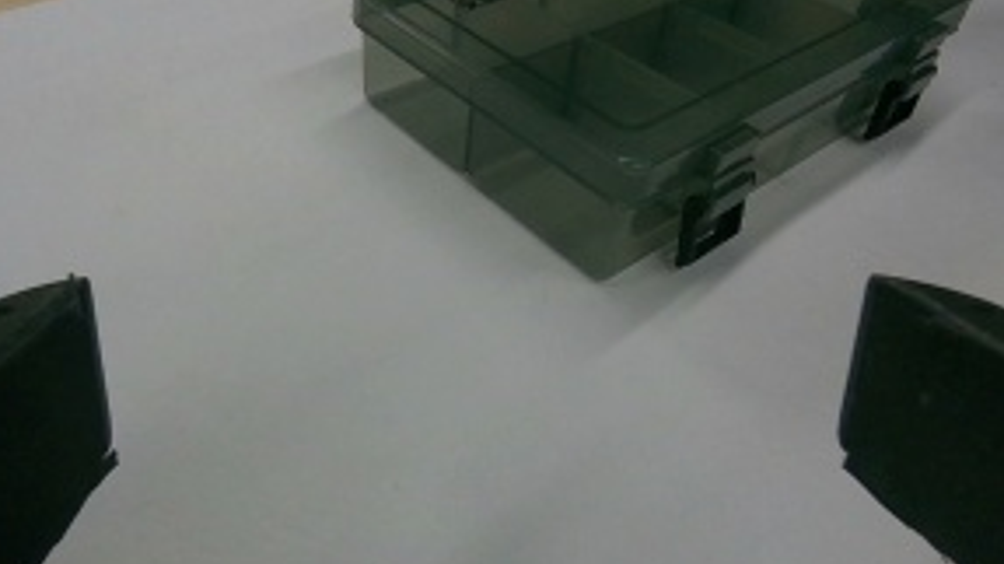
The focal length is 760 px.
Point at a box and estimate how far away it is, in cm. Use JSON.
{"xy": [631, 99], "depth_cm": 22.3}
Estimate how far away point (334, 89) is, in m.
0.308
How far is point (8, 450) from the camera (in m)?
0.070
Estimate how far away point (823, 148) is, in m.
0.289
